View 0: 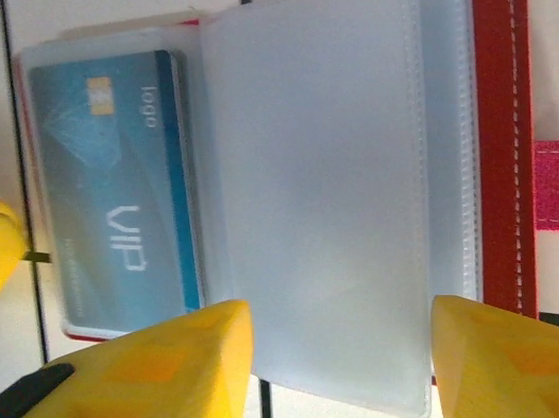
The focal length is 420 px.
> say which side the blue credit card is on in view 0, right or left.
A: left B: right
A
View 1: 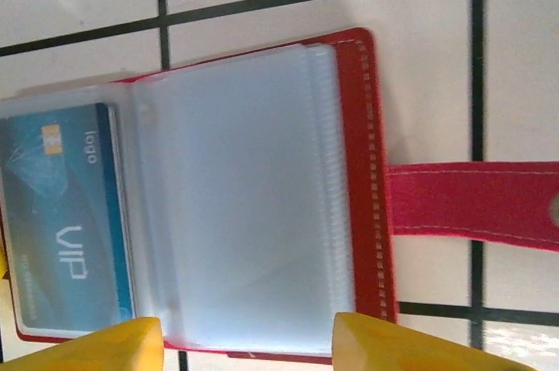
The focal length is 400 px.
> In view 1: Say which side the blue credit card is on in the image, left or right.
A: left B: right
A
